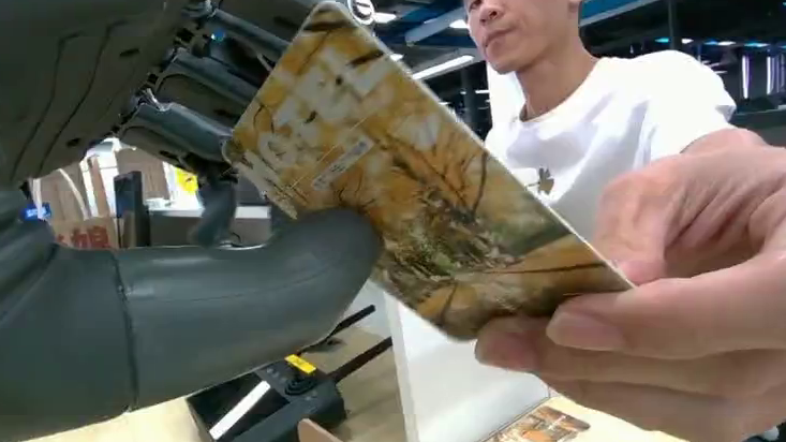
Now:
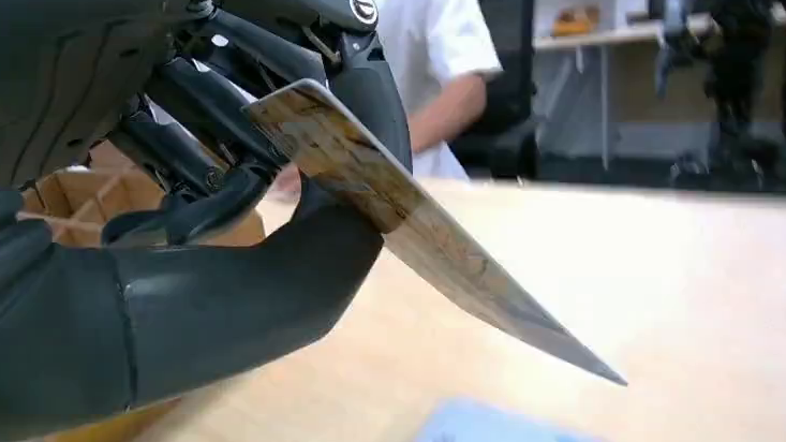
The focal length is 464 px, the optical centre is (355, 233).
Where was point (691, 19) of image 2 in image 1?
out of view
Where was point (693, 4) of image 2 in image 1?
out of view
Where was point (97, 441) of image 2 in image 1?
out of view
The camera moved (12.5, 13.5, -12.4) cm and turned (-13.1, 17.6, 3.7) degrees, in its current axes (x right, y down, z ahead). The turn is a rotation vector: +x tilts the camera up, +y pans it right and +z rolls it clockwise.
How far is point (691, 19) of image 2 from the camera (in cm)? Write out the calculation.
Same point in image 1: out of view, so can't triangulate
Estimated depth ≈ 137.0 cm
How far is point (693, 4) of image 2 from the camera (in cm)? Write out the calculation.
Same point in image 1: out of view, so can't triangulate
Estimated depth ≈ 135.0 cm
